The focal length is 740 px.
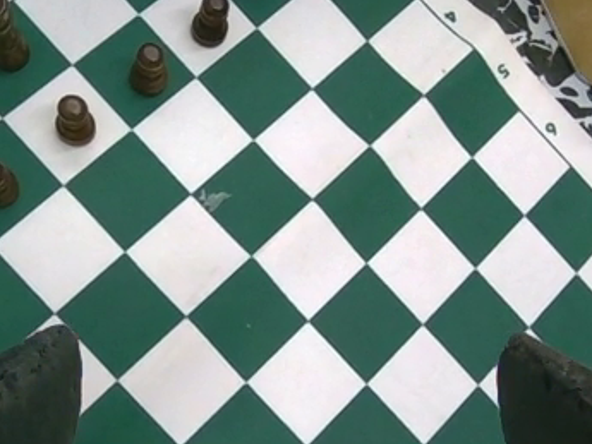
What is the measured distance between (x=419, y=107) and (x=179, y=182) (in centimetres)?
11.6

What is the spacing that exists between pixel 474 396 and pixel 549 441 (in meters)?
0.217

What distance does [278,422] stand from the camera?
0.304 metres

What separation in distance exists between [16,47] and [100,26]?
0.127 ft

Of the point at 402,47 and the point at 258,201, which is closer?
the point at 258,201

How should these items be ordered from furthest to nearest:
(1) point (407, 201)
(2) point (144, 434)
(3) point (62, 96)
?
(1) point (407, 201) > (3) point (62, 96) > (2) point (144, 434)

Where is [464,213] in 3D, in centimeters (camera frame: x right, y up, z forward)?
(7.7, 0.4, 34.1)

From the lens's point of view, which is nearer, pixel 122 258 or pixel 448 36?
pixel 122 258

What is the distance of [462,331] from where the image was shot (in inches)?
13.00

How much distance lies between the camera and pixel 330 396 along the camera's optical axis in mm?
311

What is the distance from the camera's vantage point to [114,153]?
0.311 metres

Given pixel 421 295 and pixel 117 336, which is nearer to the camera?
pixel 117 336

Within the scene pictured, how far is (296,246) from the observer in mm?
320

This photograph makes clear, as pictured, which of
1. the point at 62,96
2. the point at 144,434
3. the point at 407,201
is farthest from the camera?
the point at 407,201

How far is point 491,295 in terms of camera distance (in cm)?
33.6

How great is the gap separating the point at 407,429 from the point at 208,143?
15.0 cm

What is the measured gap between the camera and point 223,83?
32.8 cm

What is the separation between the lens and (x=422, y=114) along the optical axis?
345 millimetres

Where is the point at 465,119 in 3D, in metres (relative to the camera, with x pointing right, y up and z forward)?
(0.080, 0.048, 0.351)

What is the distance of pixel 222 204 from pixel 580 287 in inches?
6.80

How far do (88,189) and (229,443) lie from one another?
0.119m

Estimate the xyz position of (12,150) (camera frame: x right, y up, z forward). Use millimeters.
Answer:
(-115, 29, 302)

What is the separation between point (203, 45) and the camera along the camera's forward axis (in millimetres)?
328
